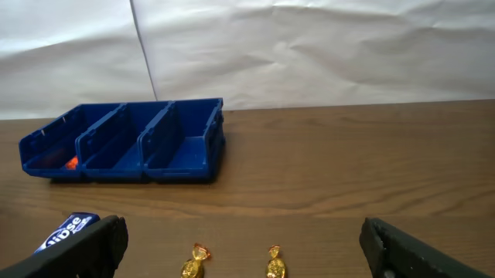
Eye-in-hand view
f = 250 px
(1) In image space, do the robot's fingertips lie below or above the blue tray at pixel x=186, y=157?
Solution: below
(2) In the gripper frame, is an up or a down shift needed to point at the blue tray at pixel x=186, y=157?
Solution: down
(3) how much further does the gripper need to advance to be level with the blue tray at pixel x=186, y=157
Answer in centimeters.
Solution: 30.7 cm
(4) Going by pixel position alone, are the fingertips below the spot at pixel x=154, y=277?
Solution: no
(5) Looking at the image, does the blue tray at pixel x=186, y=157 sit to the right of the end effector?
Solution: no
